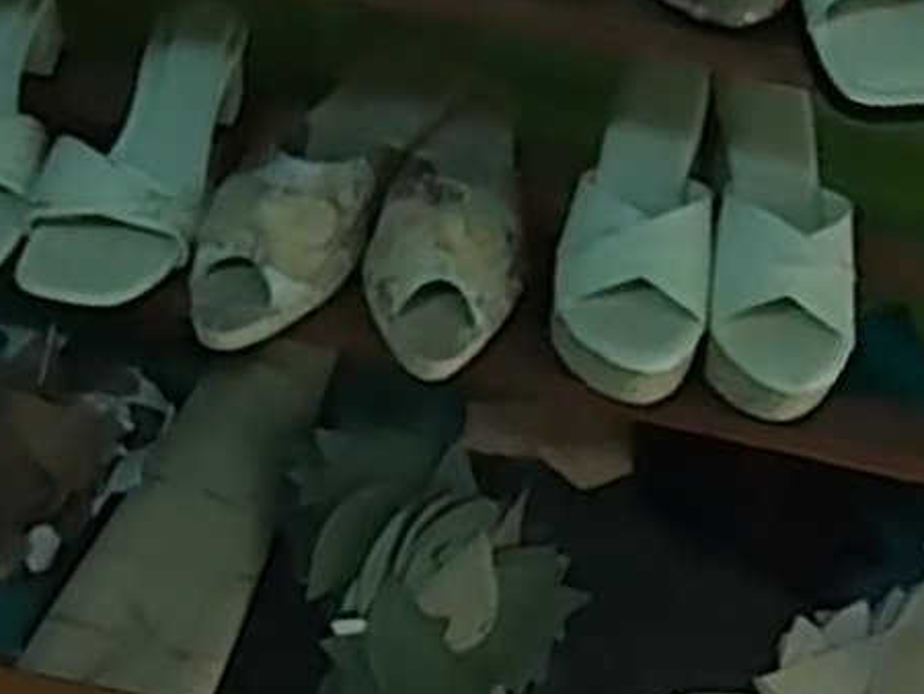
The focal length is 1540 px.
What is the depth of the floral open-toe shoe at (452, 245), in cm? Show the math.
Edge pixels: (443, 116), (441, 384)
Physical size across the line of sight ≈ 15.7 cm
Size in pixels = √((443 - 441)² + (384 - 116)²) = 268 px
Distance = focal length × physical size / size in pixels = 1540 × 15.7 / 268 = 90.2 cm
